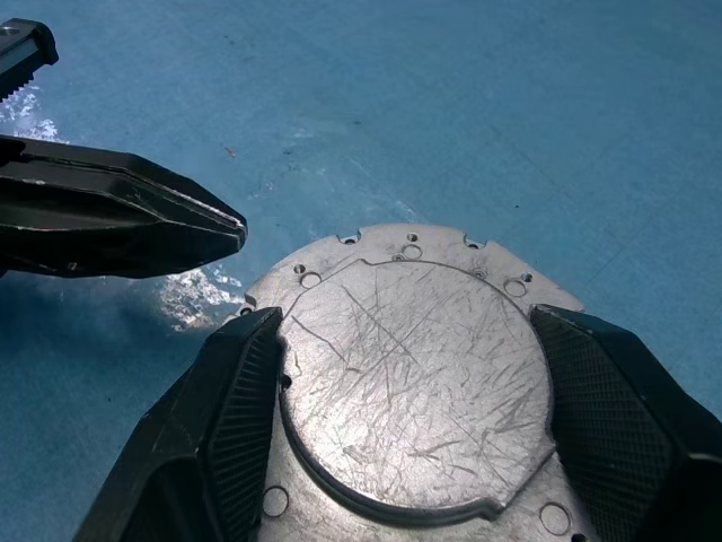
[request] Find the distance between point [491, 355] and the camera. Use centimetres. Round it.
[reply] 9
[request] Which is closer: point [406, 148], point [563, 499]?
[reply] point [563, 499]
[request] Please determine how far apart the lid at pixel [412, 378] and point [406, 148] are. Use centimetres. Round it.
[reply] 13
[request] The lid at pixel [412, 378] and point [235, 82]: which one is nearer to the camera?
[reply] lid at pixel [412, 378]
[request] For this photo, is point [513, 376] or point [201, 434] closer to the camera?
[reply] point [201, 434]
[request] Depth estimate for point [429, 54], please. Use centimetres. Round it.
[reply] 24
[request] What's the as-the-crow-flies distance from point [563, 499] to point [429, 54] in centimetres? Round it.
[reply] 22
